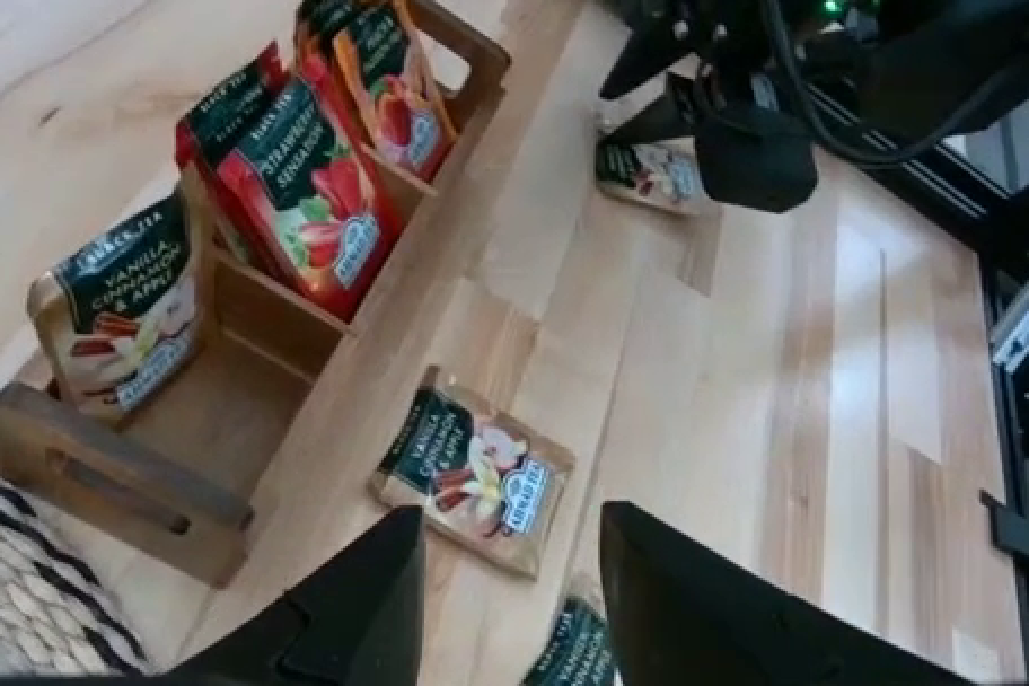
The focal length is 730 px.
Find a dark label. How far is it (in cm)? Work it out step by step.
Location: (118, 274)
Endpoints: (70, 306), (186, 236)
Apparent span = sqrt((186 - 70)^2 + (306 - 236)^2) = 135 px
Physical span: about 3.8 cm
Depth = focal length * physical span / apparent span = 730 * 3.8 / 135 = 20.5 cm
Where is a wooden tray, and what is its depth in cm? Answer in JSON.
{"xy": [154, 477], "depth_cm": 18.2}
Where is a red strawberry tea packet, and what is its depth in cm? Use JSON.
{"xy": [298, 172], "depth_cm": 24.2}
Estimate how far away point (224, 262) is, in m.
0.23
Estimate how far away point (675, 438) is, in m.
0.35
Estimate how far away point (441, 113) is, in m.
0.33
